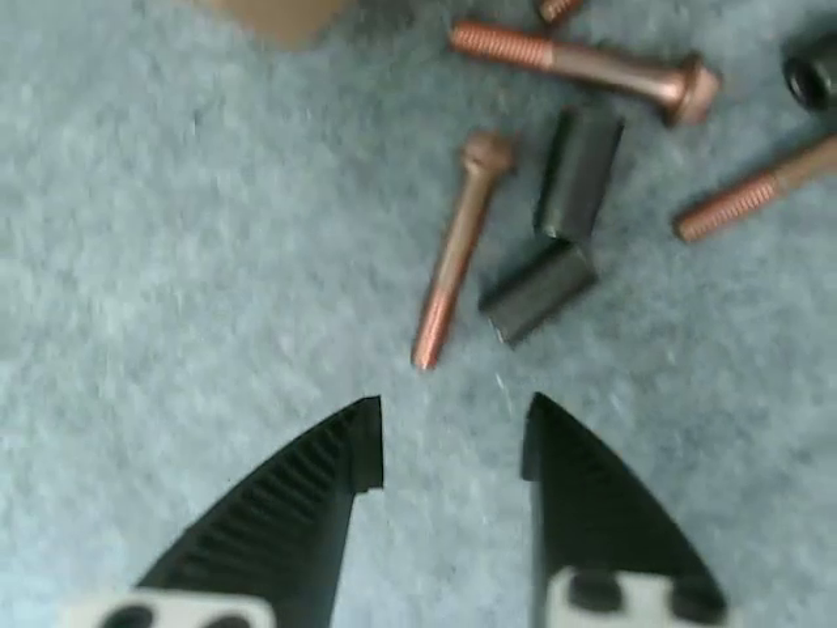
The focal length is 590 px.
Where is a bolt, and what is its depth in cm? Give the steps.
Position in the image: (453, 255)
Opposite edges: (412, 356), (496, 133)
Size in the image = √((496 - 412)² + (356 - 133)²) = 238 px
True size ≈ 7.4 cm
Distance = focal length · true size / size in the image = 590 · 7.4 / 238 = 18.3 cm
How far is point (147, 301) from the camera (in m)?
0.199
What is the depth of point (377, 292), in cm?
19.3
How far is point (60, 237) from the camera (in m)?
0.196
